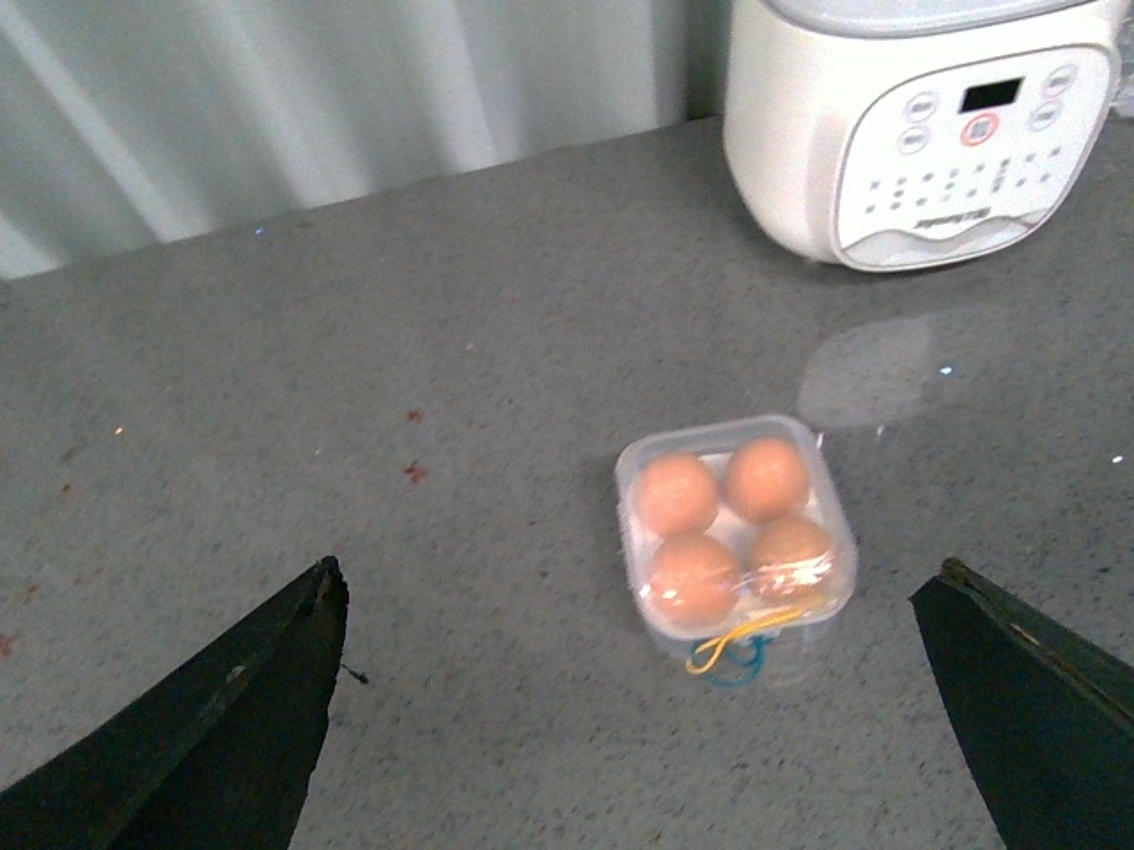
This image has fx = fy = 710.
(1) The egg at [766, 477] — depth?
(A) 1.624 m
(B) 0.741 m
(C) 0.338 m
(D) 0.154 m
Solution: C
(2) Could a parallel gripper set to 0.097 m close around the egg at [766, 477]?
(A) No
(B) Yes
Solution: B
